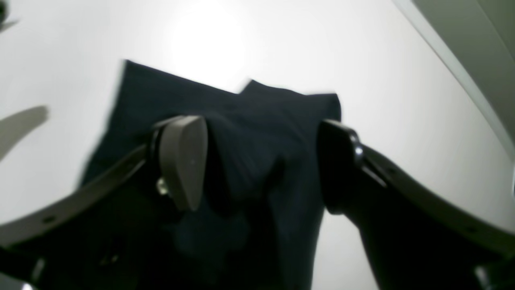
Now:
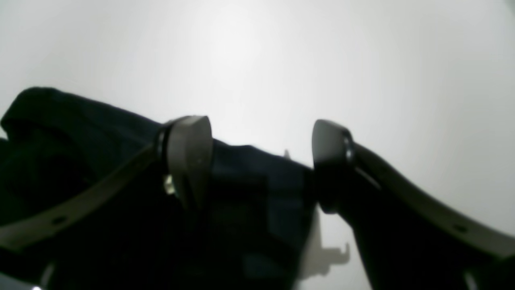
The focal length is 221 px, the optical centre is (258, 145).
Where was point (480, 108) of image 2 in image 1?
[406, 79]
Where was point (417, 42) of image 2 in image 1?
[374, 35]
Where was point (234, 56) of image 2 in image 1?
[272, 22]
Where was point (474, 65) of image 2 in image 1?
[402, 54]
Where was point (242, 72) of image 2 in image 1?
[278, 33]
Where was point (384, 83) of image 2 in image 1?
[358, 56]
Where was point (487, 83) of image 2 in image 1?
[409, 65]
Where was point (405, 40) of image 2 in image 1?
[368, 32]
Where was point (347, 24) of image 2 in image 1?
[337, 16]
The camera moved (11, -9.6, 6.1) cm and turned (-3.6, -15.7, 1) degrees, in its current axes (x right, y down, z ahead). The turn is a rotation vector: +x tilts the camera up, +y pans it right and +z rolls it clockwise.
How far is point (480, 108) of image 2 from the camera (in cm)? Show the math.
Match in image 1: (406, 79)
Lens distortion: small
Corrected for the turn = (406, 79) rotated by (3.6, 15.7, -1) degrees = (521, 38)
Disparity in y = 38 − 108 = -70 px
Pixels from centre = 38 − 145 = -107 px
Depth = (focal length × move down − pixels from centre × move ahead) ÷ disparity = (221 × (-9.6) − (-107) × 6.1) ÷ (-70) = (-2121.6 − (-652.7)) ÷ (-70) = -1468.9 ÷ (-70) = 21.0 cm
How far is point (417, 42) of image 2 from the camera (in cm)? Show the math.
Match in image 1: (374, 35)
Lens distortion: small
Corrected for the turn = (374, 35) rotated by (3.6, 15.7, -1) degrees = (472, -13)
Disparity in x = 472 − 417 = 55 px
Pixels from centre = 472 − 258 = 214 px
Depth = (focal length × move right − pixels from centre × move ahead) ÷ disparity = (221 × 11 − 214 × 6.1) ÷ 55 = (2431 − 1305.4) ÷ 55 = 1125.6 ÷ 55 = 20.5 cm
